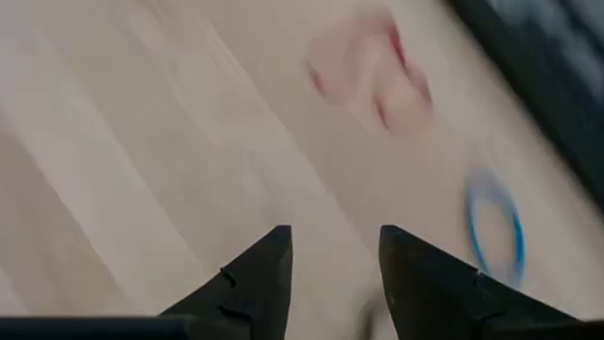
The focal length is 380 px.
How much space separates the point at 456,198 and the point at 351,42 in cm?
13.2

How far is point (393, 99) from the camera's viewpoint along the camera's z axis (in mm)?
267

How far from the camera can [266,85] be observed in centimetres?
25.6

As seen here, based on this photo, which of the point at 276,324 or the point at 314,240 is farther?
the point at 314,240

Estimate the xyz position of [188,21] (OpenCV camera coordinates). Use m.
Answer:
(-0.077, -0.100, 0.255)

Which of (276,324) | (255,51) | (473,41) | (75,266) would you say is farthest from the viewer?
(473,41)

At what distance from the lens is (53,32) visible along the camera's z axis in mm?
241

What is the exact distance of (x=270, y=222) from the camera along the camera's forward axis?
0.241 m

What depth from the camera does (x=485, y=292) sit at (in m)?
0.066

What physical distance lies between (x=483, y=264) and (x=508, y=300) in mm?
217

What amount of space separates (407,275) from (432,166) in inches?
7.59

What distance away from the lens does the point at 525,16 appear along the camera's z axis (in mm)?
286

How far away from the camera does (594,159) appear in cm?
27.2

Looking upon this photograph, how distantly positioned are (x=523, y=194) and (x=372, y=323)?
142 millimetres

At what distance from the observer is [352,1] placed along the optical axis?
27.5 cm

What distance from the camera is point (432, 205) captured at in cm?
25.9

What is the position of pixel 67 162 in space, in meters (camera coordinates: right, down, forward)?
(-0.145, -0.004, 0.229)

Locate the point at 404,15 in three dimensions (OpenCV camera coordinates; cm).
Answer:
(7.6, -11.3, 28.0)

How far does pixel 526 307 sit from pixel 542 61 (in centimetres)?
27.5

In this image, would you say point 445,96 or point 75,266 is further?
point 445,96

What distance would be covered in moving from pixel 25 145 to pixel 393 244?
236 mm

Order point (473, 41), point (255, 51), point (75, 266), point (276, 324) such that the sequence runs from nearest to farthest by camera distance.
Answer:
point (276, 324) → point (75, 266) → point (255, 51) → point (473, 41)

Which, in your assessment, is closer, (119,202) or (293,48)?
(119,202)
